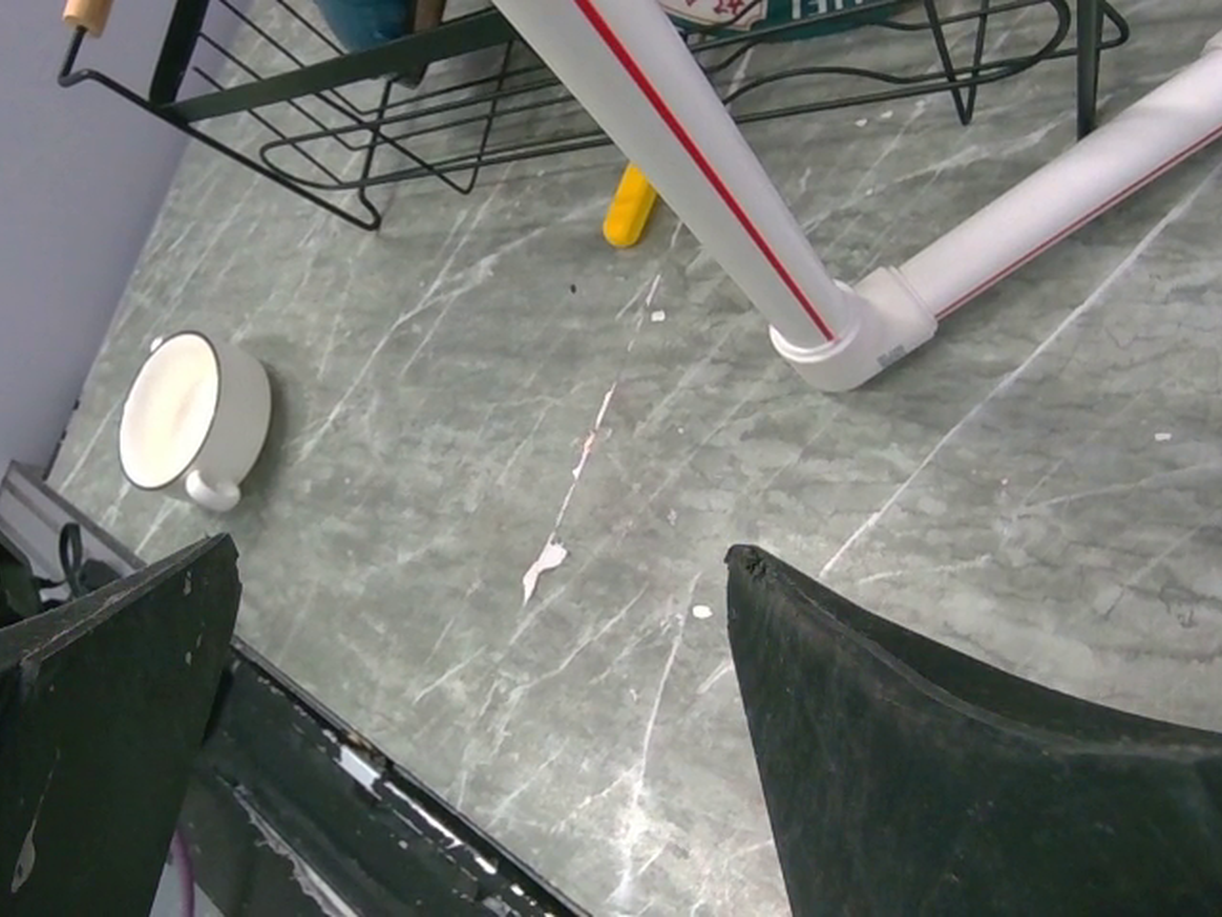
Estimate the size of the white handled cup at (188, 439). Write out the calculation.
Physical span ≈ 9.9 cm
Endpoints: (169, 494), (222, 343)
Apparent span = sqrt((222 - 169)^2 + (494 - 343)^2) = 160 px
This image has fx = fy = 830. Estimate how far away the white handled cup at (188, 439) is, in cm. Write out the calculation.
Distance from the camera = focal length * physical span / apparent span = 830 * 9.9 / 160 = 51.4 cm
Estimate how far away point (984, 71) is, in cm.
34.0
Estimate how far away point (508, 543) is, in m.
0.415
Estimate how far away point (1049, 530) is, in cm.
28.6
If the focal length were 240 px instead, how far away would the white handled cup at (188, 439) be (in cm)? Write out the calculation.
Distance from the camera = focal length * physical span / apparent span = 240 * 9.9 / 160 = 14.8 cm
